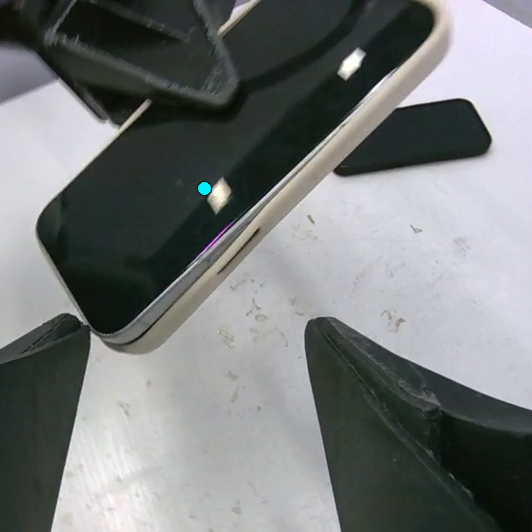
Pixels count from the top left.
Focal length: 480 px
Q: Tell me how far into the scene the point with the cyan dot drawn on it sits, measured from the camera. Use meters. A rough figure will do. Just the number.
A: 0.15
